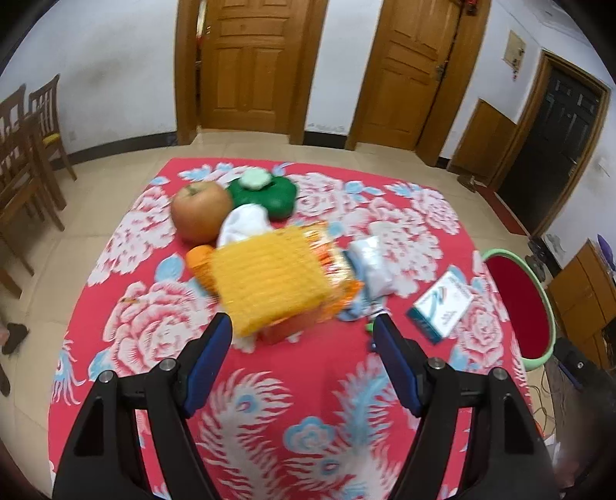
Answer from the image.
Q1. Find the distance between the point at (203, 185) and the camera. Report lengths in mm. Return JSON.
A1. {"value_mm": 227}

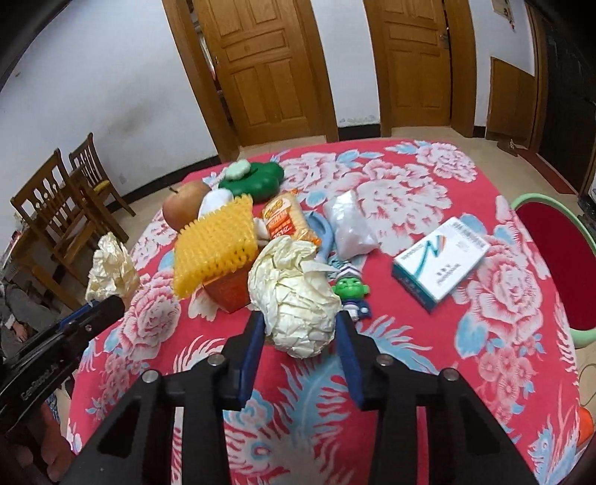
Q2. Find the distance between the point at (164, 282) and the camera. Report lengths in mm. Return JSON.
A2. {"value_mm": 233}

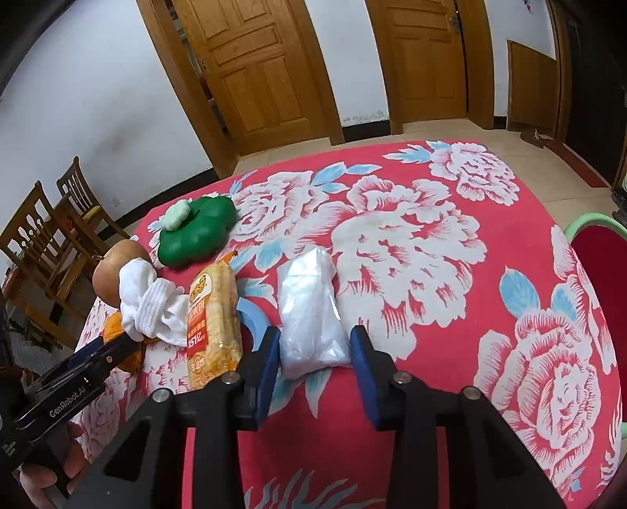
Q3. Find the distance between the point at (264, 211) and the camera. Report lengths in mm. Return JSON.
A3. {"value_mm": 233}

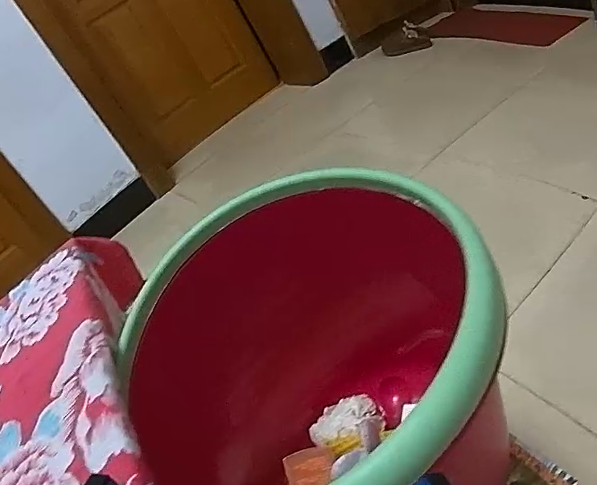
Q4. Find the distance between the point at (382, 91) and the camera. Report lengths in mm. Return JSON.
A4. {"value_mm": 1876}

